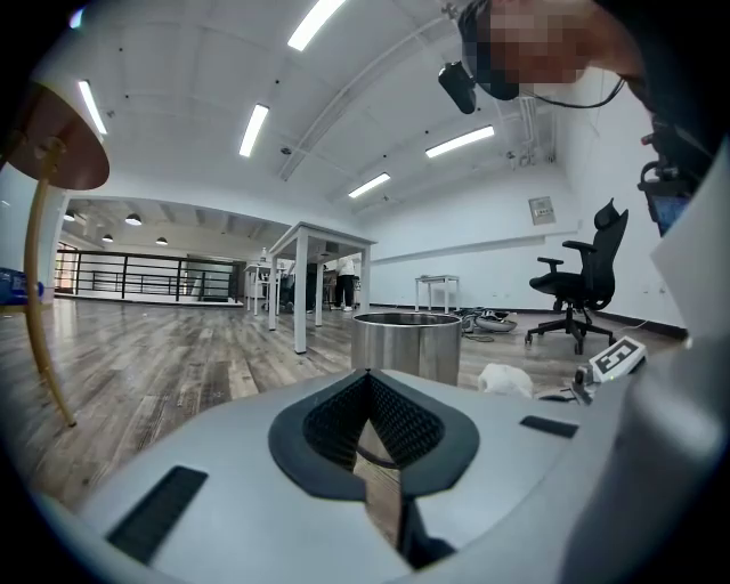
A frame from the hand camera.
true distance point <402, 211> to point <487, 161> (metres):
2.54
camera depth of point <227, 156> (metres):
2.82
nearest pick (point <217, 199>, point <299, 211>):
point <217, 199>
